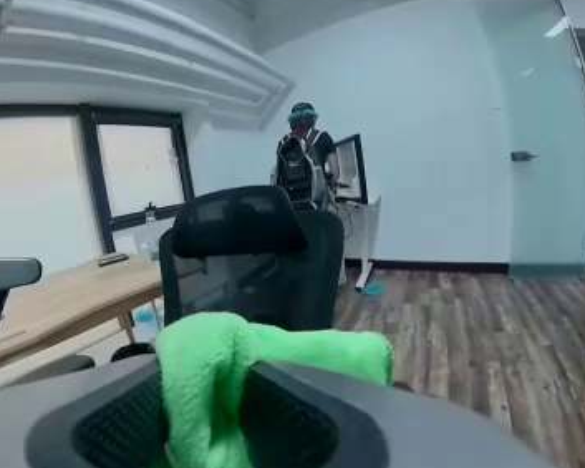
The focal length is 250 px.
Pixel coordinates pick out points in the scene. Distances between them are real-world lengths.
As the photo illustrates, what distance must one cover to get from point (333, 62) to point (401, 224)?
172.4 cm

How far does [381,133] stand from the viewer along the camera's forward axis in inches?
93.20

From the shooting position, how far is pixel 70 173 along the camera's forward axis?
1.224 m

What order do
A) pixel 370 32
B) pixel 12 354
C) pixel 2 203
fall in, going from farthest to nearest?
pixel 370 32 > pixel 2 203 > pixel 12 354

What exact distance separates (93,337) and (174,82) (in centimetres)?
209.1

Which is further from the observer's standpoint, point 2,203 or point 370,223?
point 370,223

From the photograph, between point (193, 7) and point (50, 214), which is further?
point (193, 7)

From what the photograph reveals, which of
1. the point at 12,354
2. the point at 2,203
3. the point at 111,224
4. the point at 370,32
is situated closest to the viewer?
the point at 12,354

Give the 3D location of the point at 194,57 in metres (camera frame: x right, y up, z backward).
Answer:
(-0.628, 1.307, -1.508)

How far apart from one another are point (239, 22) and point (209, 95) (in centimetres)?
123.7

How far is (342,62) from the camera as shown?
2.312 meters

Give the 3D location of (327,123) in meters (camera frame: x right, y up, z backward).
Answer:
(0.394, 1.118, -2.545)

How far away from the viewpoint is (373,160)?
2468 mm

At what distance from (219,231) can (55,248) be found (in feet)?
4.638

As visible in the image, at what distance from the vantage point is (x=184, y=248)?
2.099ft

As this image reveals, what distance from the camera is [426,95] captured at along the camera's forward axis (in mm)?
2114

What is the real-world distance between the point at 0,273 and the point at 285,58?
3.099 metres

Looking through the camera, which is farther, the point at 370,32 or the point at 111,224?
the point at 370,32

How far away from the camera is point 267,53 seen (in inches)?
100.55

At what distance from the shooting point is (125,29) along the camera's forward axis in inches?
37.08

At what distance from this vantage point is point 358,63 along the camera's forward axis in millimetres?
2259

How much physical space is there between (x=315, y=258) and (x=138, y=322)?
64.38 inches

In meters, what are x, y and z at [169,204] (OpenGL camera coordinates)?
(-1.051, 0.262, -1.988)
